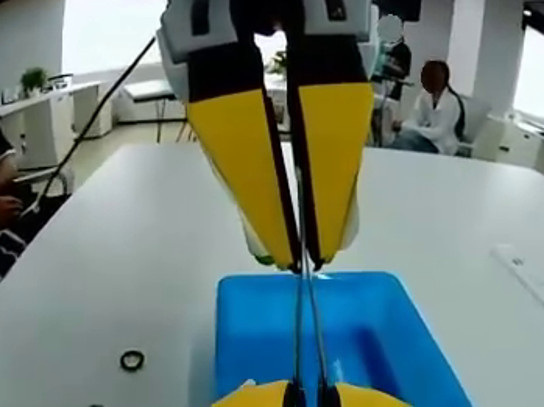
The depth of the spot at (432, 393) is 14.3 centimetres.
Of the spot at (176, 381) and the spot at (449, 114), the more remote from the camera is the spot at (449, 114).
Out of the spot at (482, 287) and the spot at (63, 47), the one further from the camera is the spot at (63, 47).
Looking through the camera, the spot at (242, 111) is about 8.4 centimetres away.
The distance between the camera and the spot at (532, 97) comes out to 368.6 centimetres.
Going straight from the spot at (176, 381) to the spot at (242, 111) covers 17.9 centimetres.
